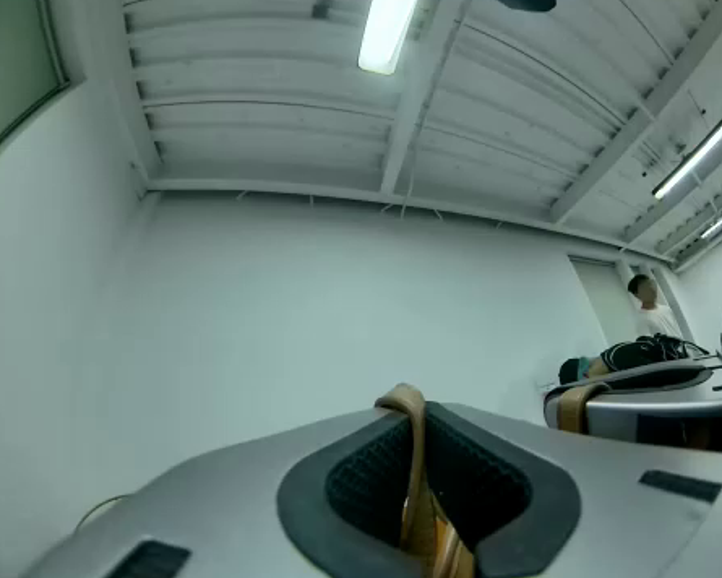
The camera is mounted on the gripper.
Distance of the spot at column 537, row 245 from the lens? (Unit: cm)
242.9 cm
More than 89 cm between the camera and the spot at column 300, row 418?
Yes
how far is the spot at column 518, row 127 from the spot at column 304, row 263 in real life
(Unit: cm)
219.7 cm
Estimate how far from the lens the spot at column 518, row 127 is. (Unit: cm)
162.4 cm
